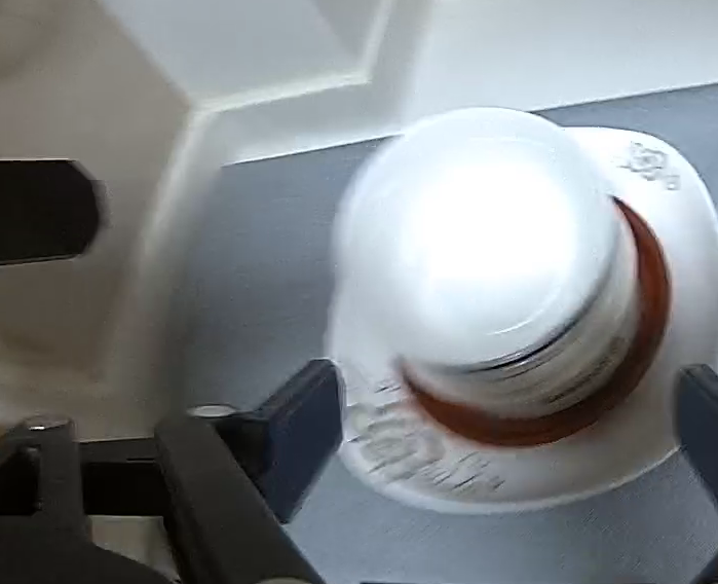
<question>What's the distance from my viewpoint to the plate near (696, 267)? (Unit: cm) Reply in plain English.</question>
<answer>About 32.9 centimeters from the camera.</answer>
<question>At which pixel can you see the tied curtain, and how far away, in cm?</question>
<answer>I don't see any tied curtain in this image.</answer>
